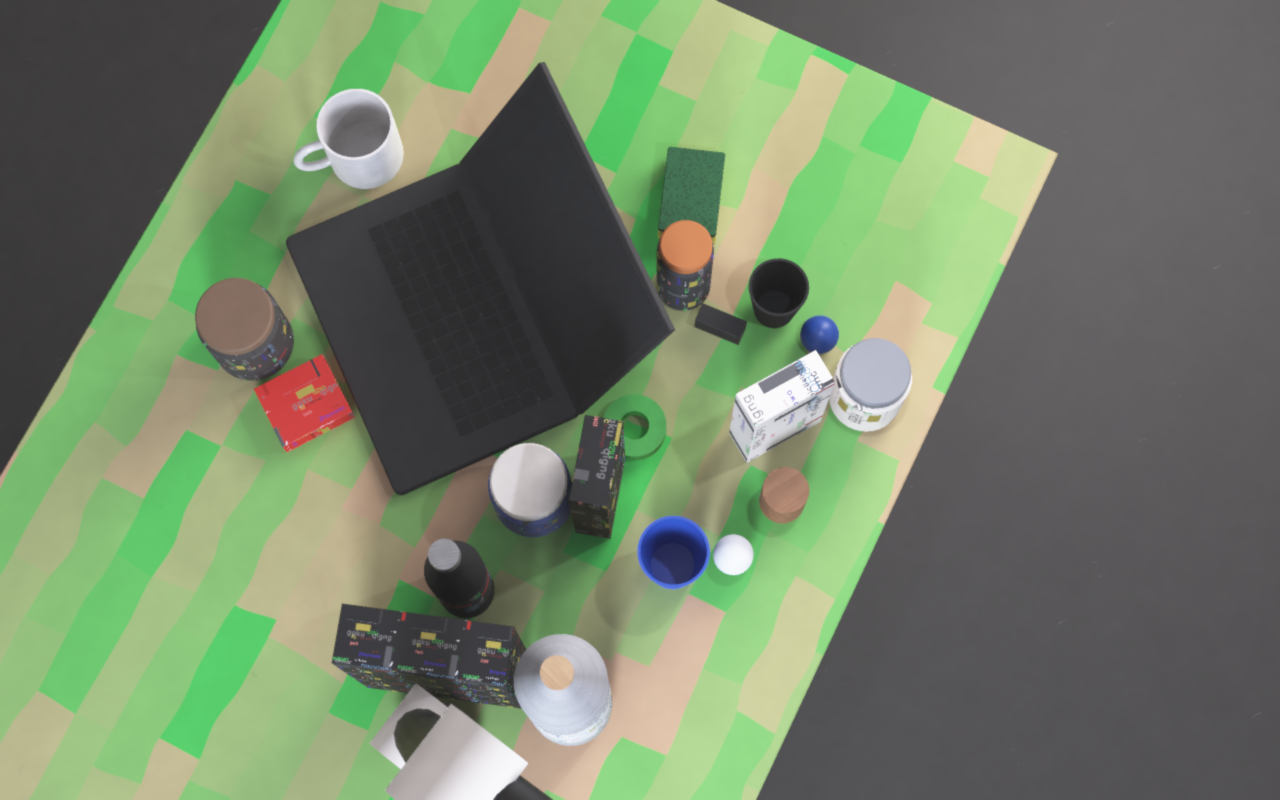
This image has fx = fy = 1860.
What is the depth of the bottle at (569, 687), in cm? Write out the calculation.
Physical size: about 8.5 cm
Edges: (520, 705), (607, 675)
Size in the image = sqrt((607 - 520)^2 + (705 - 675)^2) = 92 px
Distance from the camera = focal length * physical size / size in the image = 1860 * 8.5 / 92 = 171.8 cm
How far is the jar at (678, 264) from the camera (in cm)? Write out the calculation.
Physical size: about 5.8 cm
Edges: (657, 264), (712, 266)
Size in the image = sqrt((712 - 657)^2 + (266 - 264)^2) = 55 px
Distance from the camera = focal length * physical size / size in the image = 1860 * 5.8 / 55 = 196.1 cm
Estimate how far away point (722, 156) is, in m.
2.084
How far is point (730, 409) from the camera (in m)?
2.045
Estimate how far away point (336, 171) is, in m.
2.093
